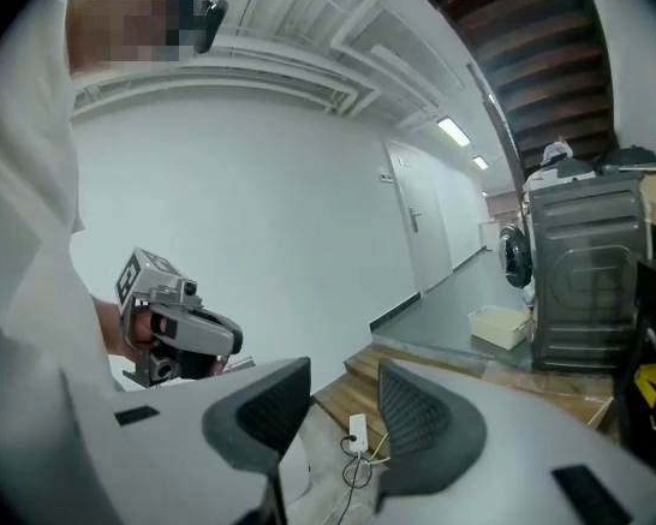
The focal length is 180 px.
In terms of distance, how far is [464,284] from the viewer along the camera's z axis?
2.068 metres

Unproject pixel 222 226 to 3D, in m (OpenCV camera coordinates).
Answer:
(-0.681, -0.236, 1.087)

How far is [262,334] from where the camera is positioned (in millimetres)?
1145

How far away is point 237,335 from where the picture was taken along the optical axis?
15.9 cm

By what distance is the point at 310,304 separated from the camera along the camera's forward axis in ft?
4.401

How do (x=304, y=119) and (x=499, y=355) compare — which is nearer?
(x=499, y=355)

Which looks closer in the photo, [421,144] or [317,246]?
[317,246]

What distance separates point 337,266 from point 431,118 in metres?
2.539

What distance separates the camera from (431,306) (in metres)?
1.718

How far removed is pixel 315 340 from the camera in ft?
4.356

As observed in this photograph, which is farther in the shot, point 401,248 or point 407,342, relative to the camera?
point 401,248

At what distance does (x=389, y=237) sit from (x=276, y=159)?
1.325 metres

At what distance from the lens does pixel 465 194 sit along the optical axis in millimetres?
3523

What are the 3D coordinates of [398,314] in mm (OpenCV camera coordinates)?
(755, 558, 1805)

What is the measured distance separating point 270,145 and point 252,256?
889 millimetres

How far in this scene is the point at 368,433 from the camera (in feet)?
2.413

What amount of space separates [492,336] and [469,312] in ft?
1.859

